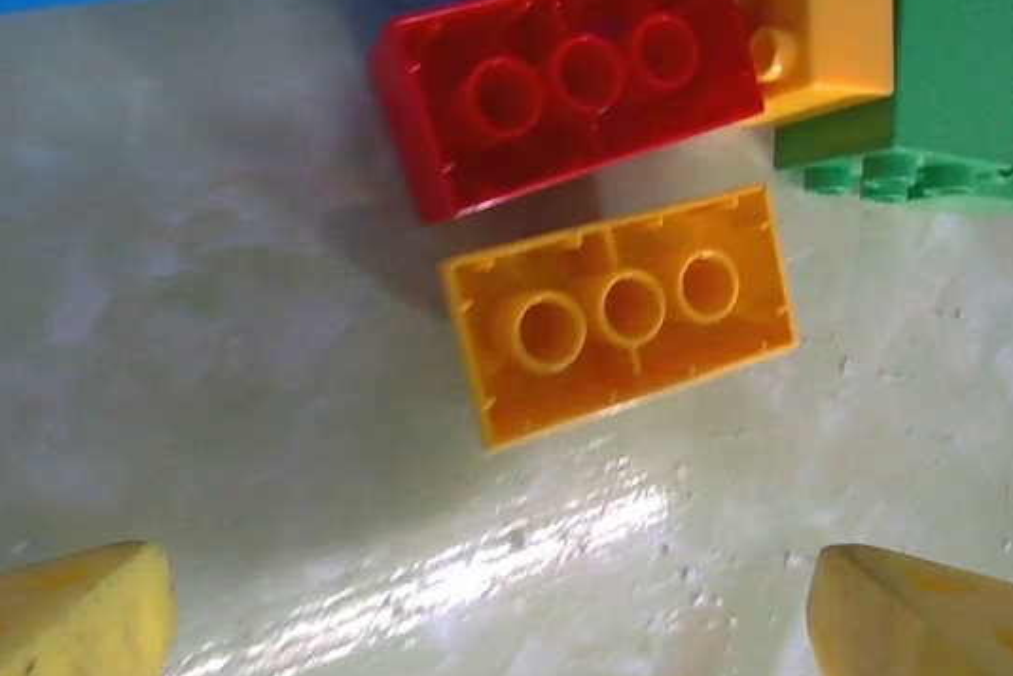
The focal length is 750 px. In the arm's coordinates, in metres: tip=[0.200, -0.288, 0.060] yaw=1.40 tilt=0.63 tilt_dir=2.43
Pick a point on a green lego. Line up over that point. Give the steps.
Green lego: pixel (938, 141)
Where the gripper would land: (403, 466)
Gap right in the image ~ 0.093 m
Gap up in the image ~ 0.062 m
Image right, in the arm's axes = (cos(yaw), sin(yaw)) = (cos(1.40), sin(1.40)) = (0.170, 0.985)
Image up, in the arm's axes = (-sin(yaw), cos(yaw)) = (-0.985, 0.170)
Move = gap right * image right + gap up * image up = 0.093 * (0.170, 0.985) + 0.062 * (-0.985, 0.170) = (-0.045, 0.102) m
Target = tip + move = (0.200, -0.288) + (-0.045, 0.102) = (0.155, -0.186) m
Length of the move = sqrt((-0.045)**2 + 0.102**2) = 0.111 m
Lined up already (within 0.02 m)? 0.111 >= 0.02, so no
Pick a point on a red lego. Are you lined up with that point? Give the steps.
Red lego: pixel (521, 89)
Where the gripper would land: (403, 466)
Gap right in the image ~ 0.013 m
Gap up in the image ~ 0.065 m
Image right, in the arm's axes = (cos(yaw), sin(yaw)) = (cos(1.40), sin(1.40)) = (0.170, 0.985)
Image up, in the arm's axes = (-sin(yaw), cos(yaw)) = (-0.985, 0.170)
Move = gap right * image right + gap up * image up = 0.013 * (0.170, 0.985) + 0.065 * (-0.985, 0.170) = (-0.062, 0.024) m
Target = tip + move = (0.200, -0.288) + (-0.062, 0.024) = (0.138, -0.264) m
Length of the move = sqrt((-0.062)**2 + 0.024**2) = 0.066 m
Lined up (within 0.02 m)? 0.066 >= 0.02, so no
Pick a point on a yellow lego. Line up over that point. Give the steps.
Yellow lego: pixel (587, 320)
Where the gripper would land: (403, 466)
Gap right in the image ~ 0.027 m
Gap up in the image ~ 0.027 m
Image right, in the arm's axes = (cos(yaw), sin(yaw)) = (cos(1.40), sin(1.40)) = (0.170, 0.985)
Image up, in the arm's axes = (-sin(yaw), cos(yaw)) = (-0.985, 0.170)
Move = gap right * image right + gap up * image up = 0.027 * (0.170, 0.985) + 0.027 * (-0.985, 0.170) = (-0.022, 0.031) m
Target = tip + move = (0.200, -0.288) + (-0.022, 0.031) = (0.178, -0.257) m
Length of the move = sqrt((-0.022)**2 + 0.031**2) = 0.038 m
Lined up already (within 0.02 m)? 0.038 >= 0.02, so no
